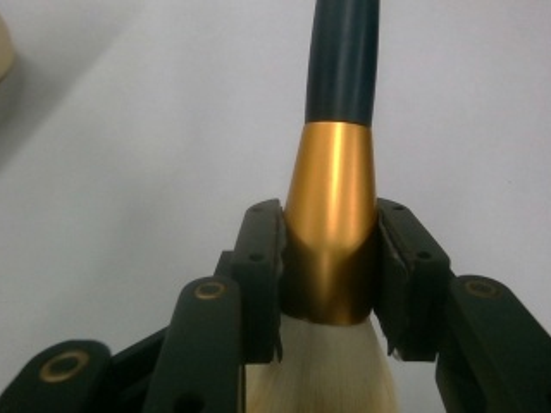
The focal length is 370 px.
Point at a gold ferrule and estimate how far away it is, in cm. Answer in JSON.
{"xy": [331, 215], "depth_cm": 7.5}
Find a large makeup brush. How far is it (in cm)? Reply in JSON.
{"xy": [328, 377], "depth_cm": 6.8}
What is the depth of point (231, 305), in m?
0.063
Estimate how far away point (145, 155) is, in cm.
16.5
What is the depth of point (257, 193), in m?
0.169
